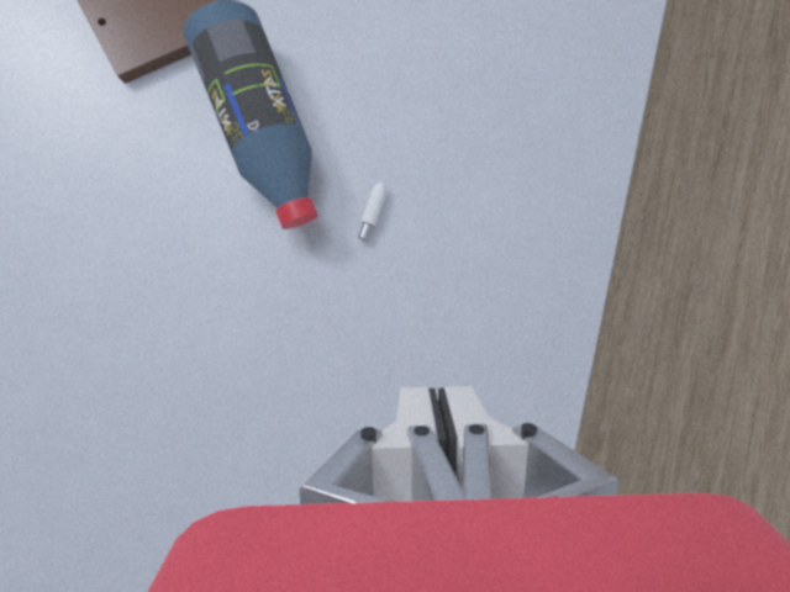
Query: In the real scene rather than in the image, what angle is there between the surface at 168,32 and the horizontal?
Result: 0°
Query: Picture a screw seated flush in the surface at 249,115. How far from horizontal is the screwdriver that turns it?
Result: 82°
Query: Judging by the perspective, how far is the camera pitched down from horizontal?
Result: 84°
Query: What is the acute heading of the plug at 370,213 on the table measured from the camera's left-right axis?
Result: 71°
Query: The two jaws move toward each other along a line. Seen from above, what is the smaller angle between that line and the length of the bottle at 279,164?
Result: 69°
